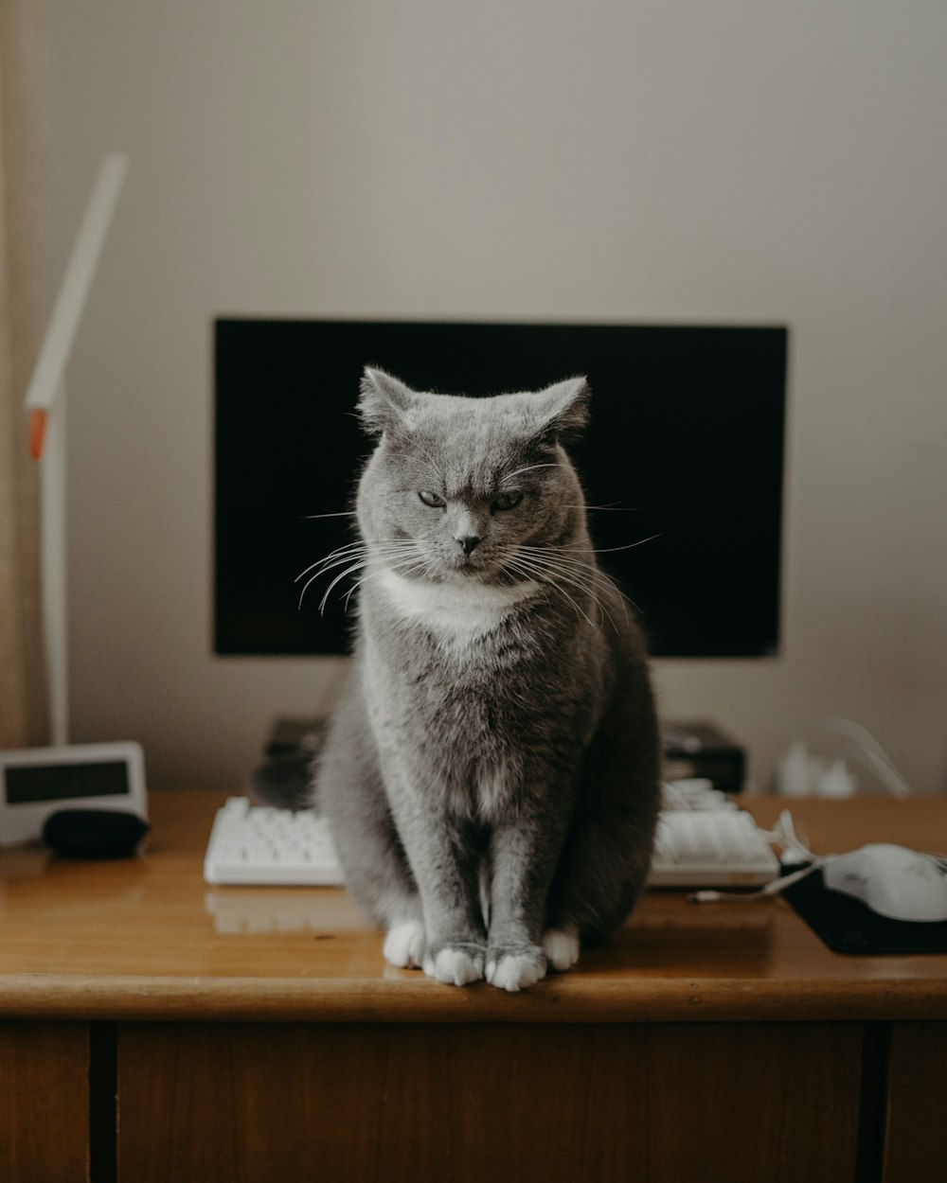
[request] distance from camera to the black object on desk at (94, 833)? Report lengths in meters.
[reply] 1.034 meters or so.
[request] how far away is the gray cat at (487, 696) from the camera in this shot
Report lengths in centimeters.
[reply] Maybe 86.2 centimeters.
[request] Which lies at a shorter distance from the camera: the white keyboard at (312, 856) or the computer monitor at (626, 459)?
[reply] The white keyboard is closer.
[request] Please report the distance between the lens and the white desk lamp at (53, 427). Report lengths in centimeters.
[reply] Depth: 113.1 centimeters.
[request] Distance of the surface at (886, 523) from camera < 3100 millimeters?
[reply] Yes
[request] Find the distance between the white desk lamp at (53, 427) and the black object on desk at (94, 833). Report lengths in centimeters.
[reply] It's about 32.1 centimeters.
